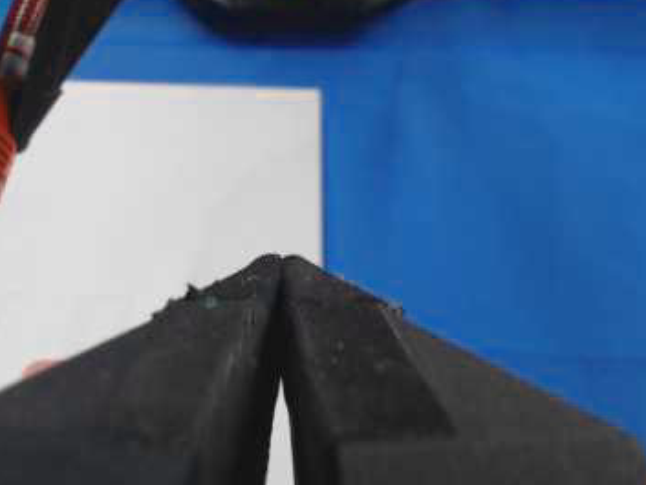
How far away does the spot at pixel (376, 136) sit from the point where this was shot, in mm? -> 548 millimetres
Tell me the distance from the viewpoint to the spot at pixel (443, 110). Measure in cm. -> 57.1 centimetres
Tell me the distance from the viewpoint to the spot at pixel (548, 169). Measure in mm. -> 533 millimetres
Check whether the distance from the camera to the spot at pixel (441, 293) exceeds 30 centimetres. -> yes
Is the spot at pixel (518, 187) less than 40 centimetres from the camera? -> no
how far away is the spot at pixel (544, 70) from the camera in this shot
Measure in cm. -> 60.9 centimetres
